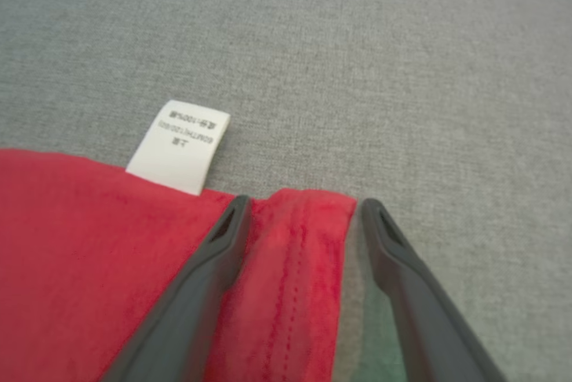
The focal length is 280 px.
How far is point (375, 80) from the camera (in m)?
0.124
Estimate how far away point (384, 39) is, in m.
0.136
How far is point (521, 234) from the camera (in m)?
0.103
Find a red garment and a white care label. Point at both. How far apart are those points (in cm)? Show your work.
Red garment: at (69, 240), depth ≈ 8.7 cm
White care label: at (175, 152), depth ≈ 9.5 cm
Gap across the image ≈ 4.2 cm
Depth gap = 9.5 − 8.7 = 0.8 cm
Distance = √(gap across the image² + depth gap²) = √(4.2² + 0.8²) = 4.3 cm
